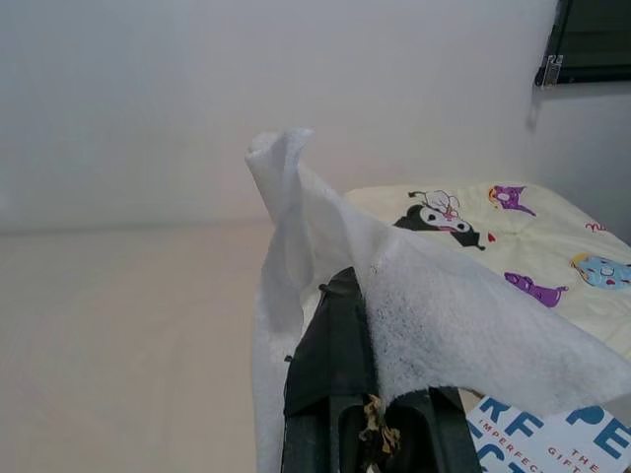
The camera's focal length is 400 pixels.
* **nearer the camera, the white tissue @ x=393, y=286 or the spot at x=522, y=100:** the white tissue @ x=393, y=286
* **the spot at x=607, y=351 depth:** 2.6 inches
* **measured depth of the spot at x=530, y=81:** 40.6 inches
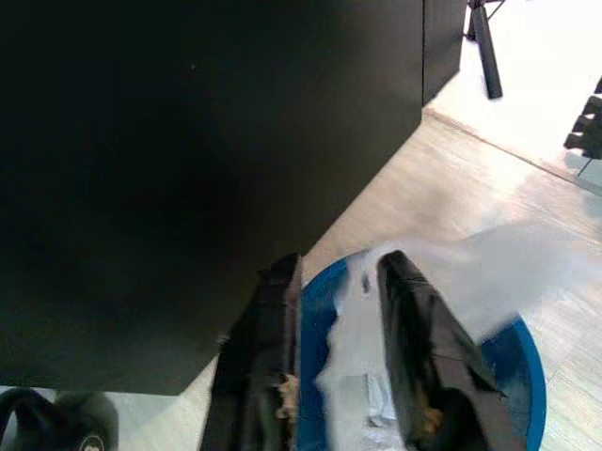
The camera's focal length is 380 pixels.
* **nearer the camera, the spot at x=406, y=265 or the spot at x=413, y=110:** the spot at x=406, y=265
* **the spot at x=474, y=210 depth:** 28.3 inches
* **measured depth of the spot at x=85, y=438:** 25.1 inches
